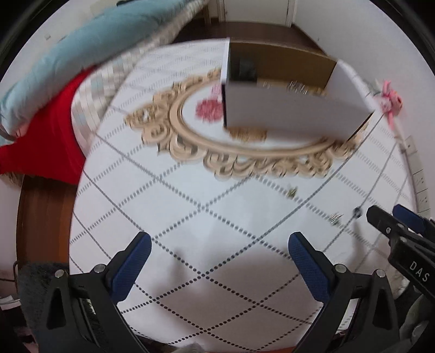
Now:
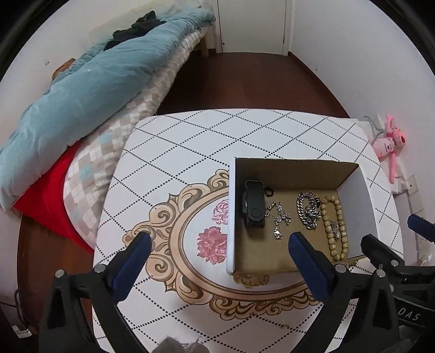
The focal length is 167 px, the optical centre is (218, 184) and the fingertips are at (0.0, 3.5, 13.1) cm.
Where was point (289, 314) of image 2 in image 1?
[294, 181]
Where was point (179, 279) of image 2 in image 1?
[174, 139]
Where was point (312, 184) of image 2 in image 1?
[300, 78]
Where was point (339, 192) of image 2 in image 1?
[327, 89]
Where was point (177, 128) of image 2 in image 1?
[181, 51]
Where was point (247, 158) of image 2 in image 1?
[240, 43]
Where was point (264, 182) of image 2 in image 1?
[257, 68]
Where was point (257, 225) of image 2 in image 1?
[250, 79]
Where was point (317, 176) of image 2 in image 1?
[304, 69]
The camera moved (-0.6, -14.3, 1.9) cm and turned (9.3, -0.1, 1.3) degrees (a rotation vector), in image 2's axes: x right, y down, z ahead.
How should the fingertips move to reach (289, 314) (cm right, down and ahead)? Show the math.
Same point in image 1: (294, 181)
Lens distortion: too large to triangulate
Depth ≈ 14.8 cm
Right of the camera ≈ 8.9 cm
Down from the camera ≈ 16.4 cm
From the fingertips = (right, down, depth) - fingertips = (8.9, 16.4, 14.8) - (0.0, 3.5, 13.1) = (8.9, 12.9, 1.7) cm
Between the fingers? no
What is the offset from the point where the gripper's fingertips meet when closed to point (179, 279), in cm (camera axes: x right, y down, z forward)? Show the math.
Same point in image 1: (174, 139)
Lens distortion: too large to triangulate
Depth ≈ 18.3 cm
Right of the camera ≈ -5.0 cm
Down from the camera ≈ 12.0 cm
From the fingertips = (right, down, depth) - fingertips = (-5.0, 12.0, 18.3) - (0.0, 3.5, 13.1) = (-5.0, 8.5, 5.2) cm
Between the fingers? no
